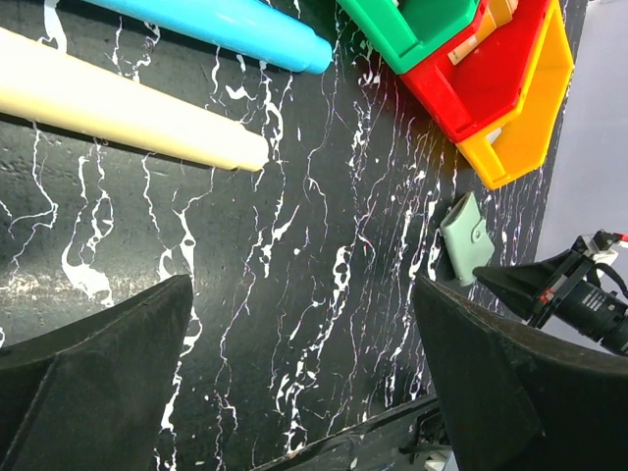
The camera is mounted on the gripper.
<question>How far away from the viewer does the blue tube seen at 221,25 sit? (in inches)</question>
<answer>8.5 inches.</answer>
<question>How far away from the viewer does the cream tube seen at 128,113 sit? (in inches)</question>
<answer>7.5 inches.</answer>
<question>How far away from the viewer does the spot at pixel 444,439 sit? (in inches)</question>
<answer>22.8 inches.</answer>
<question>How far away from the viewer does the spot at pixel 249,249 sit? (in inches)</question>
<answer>11.5 inches.</answer>
